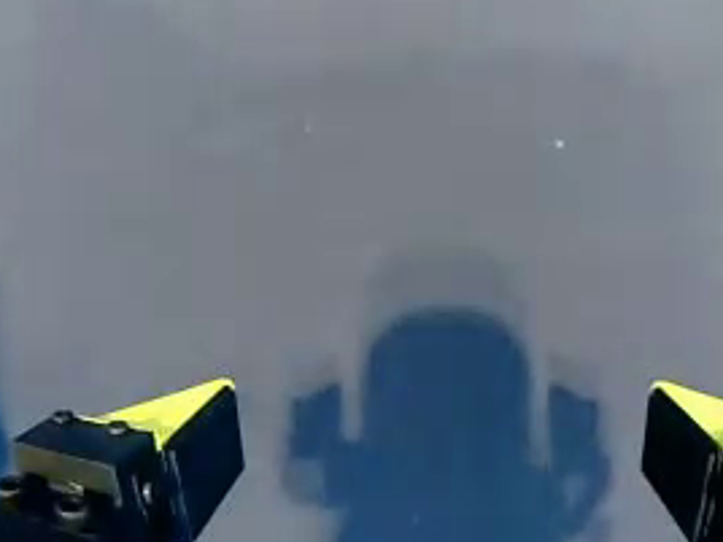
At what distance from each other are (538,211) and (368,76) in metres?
0.10

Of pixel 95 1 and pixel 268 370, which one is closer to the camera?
pixel 268 370

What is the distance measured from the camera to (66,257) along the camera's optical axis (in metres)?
0.26

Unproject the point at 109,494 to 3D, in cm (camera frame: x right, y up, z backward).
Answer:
(-3.7, -3.3, -7.3)

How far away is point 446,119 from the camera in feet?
0.77

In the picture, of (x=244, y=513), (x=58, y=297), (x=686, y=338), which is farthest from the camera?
(x=58, y=297)

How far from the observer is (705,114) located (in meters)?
0.22

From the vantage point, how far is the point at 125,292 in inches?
9.98

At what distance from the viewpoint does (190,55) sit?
0.26m

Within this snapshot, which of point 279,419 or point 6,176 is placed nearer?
point 279,419

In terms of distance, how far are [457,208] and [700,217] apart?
0.11 meters

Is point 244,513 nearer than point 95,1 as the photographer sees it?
Yes

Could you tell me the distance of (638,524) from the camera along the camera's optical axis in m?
0.21

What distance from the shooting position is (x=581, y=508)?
0.710 feet

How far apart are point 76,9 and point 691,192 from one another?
33.6 centimetres

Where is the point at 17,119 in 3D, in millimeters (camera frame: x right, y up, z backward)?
(-199, 76, -272)

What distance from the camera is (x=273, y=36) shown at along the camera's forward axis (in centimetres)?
25.1

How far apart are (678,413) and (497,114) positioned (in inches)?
6.83

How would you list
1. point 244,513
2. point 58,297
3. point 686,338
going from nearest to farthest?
point 686,338, point 244,513, point 58,297

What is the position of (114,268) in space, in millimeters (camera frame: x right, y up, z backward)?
(-119, -2, -255)

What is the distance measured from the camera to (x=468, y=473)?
0.23 meters

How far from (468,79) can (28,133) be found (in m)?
0.24

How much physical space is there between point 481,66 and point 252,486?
21.3 cm
